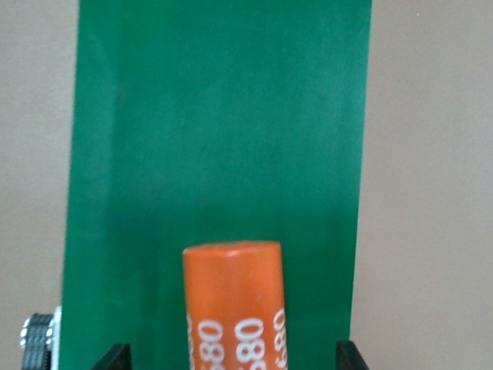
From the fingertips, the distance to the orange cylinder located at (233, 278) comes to 1.9 inches.
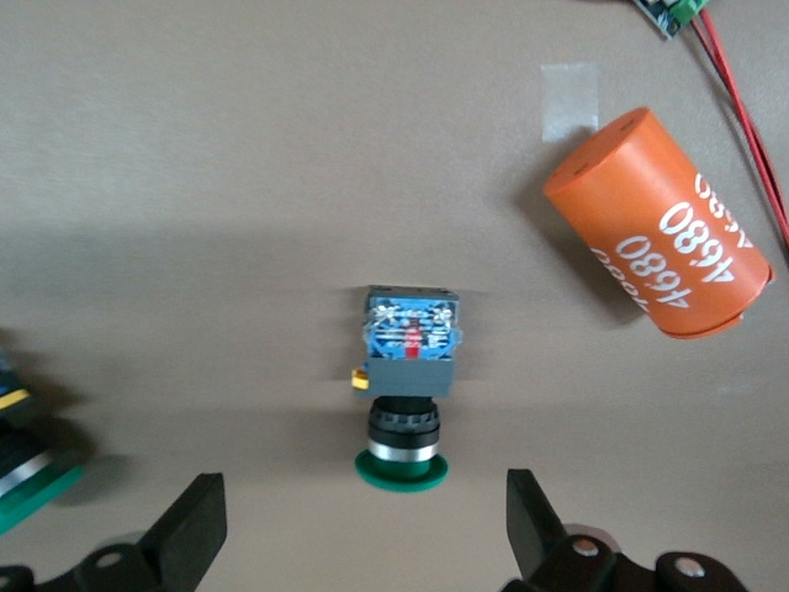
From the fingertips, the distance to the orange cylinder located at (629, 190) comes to 5.3 inches.
